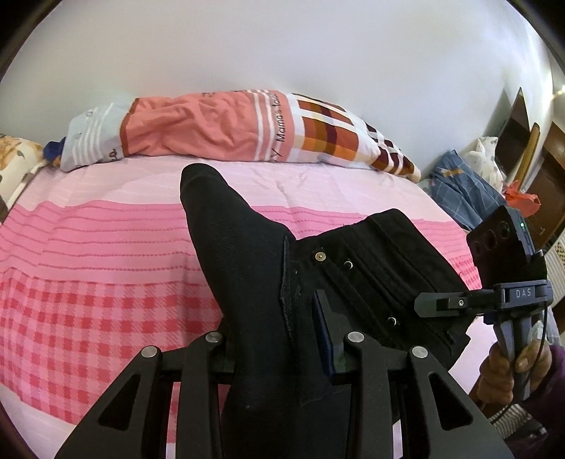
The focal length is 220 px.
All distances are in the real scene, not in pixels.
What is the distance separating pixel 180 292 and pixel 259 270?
0.428 ft

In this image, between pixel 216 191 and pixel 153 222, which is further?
pixel 153 222

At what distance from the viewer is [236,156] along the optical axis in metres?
0.41

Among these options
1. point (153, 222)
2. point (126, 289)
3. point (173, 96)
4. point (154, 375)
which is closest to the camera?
point (154, 375)

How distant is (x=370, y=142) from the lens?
537 mm

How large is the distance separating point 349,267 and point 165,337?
18.0 cm

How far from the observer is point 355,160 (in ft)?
1.75

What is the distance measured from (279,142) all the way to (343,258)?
32.6 cm

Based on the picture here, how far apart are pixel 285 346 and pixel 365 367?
47 mm

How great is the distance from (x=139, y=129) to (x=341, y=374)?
0.45 metres

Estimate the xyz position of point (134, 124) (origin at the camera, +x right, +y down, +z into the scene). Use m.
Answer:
(-0.277, -0.212, 0.289)

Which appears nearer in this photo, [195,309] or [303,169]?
[195,309]

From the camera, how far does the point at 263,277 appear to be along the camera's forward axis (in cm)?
12.1

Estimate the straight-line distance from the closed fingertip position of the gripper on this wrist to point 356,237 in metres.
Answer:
0.10

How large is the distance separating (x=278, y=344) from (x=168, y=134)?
0.42 meters

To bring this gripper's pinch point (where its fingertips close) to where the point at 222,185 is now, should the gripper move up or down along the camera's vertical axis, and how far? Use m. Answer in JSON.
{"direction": "up", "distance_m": 0.070}

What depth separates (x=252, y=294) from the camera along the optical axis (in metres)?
0.11

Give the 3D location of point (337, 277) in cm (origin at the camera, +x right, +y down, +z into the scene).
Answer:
(4.2, 3.0, 16.5)

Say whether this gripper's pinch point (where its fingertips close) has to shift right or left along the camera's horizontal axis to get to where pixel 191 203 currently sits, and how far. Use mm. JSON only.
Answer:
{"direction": "left", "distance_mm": 57}

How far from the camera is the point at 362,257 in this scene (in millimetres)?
181

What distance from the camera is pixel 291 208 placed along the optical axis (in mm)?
355

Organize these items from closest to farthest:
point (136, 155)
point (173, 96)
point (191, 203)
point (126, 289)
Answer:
1. point (191, 203)
2. point (126, 289)
3. point (136, 155)
4. point (173, 96)

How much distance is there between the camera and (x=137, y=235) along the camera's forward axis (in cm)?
23.0

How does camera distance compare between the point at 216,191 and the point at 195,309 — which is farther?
the point at 195,309

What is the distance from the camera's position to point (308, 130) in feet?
1.39

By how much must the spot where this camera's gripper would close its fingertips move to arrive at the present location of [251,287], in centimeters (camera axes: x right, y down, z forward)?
(-1.7, -0.9, -1.7)

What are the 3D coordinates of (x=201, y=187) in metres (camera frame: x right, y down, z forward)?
(-0.052, -0.033, 0.129)
